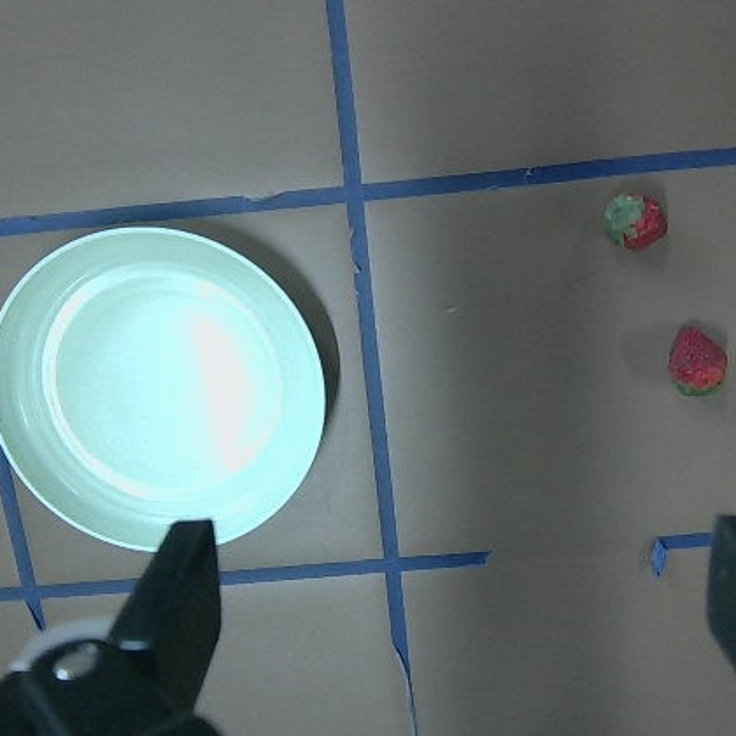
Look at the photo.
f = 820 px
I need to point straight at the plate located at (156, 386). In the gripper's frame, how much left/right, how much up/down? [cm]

left 16.7cm and down 5.7cm

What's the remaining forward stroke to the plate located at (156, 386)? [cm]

32.5cm

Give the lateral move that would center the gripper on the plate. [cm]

left 16.7cm

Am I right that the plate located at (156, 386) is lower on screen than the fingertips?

no

